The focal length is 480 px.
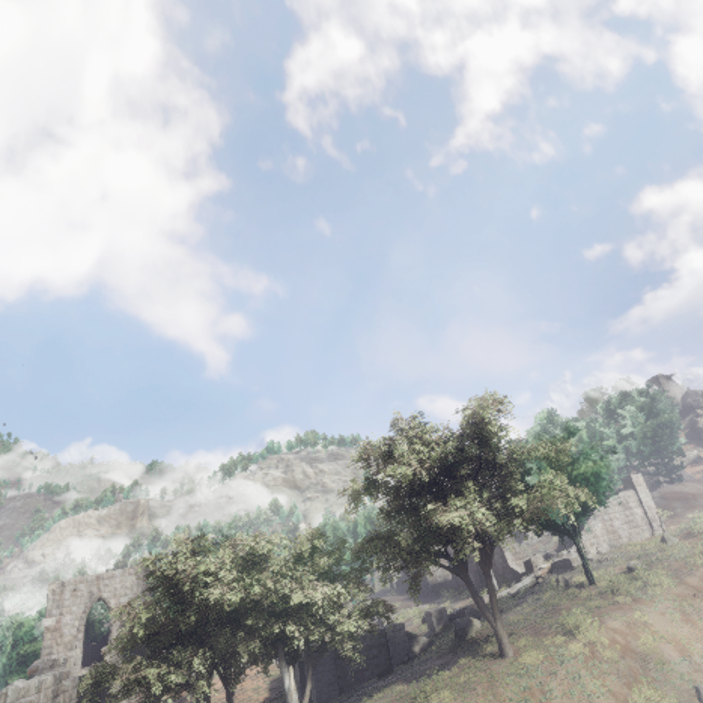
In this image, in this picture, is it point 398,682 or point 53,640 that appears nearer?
point 398,682

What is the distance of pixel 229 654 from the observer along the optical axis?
23.1 m

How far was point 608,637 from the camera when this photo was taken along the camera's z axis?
21.9 metres

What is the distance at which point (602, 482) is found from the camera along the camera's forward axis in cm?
3022

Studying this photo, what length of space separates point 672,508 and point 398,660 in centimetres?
3229

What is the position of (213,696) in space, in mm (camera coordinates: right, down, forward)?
(-10054, 25525, 38567)

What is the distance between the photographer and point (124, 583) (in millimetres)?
35526

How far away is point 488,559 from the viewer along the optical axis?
79.4 ft

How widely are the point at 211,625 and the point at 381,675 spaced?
12.3 meters

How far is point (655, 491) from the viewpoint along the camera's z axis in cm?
5042

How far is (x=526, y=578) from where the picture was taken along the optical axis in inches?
1534

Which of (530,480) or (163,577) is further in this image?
(530,480)

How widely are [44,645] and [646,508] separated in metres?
45.4

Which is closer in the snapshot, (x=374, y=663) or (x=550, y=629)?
(x=550, y=629)

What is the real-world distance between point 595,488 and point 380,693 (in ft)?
56.5

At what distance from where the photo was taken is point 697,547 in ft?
94.3

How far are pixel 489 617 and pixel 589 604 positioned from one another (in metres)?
6.46

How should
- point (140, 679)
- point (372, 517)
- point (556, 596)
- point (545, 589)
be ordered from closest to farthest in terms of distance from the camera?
1. point (140, 679)
2. point (556, 596)
3. point (545, 589)
4. point (372, 517)

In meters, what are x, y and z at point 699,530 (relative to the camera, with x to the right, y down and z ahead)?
(23.67, 12.13, 31.96)

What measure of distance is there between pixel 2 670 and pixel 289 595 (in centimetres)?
3087

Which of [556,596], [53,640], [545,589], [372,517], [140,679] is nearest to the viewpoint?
[140,679]

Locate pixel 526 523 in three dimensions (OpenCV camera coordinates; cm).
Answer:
(877, 849, 2399)

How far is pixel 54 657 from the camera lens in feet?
108
